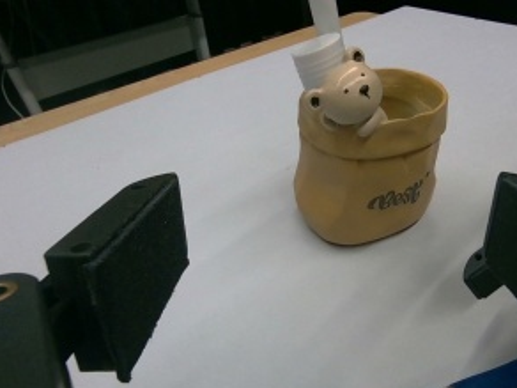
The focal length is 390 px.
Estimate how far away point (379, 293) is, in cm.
20.1
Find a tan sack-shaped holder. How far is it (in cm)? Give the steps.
Position in the image: (363, 176)
Edge pixels: (299, 152), (434, 160)
Apparent size = sqrt((434 - 299)^2 + (160 - 152)^2) = 135 px
Actual size ≈ 7.3 cm
Distance = focal length * actual size / apparent size = 390 * 7.3 / 135 = 21.1 cm
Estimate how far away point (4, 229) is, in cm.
25.3
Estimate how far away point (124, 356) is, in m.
0.074
